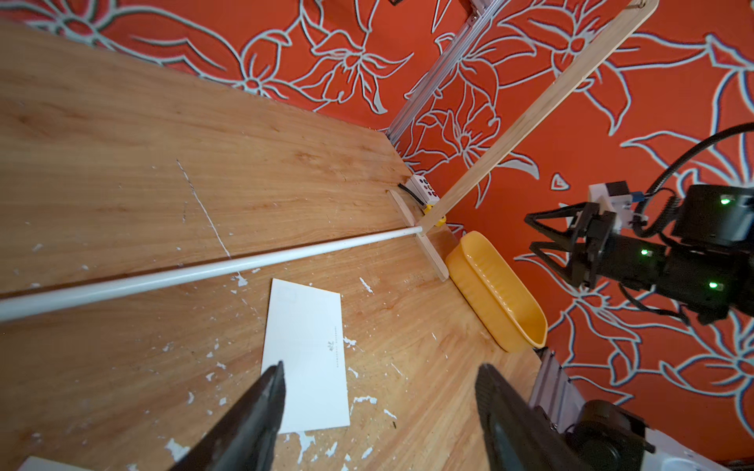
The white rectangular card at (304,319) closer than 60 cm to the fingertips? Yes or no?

yes

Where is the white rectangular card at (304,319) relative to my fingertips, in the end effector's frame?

left: 9.0 cm, down: 14.3 cm, forward: 17.0 cm

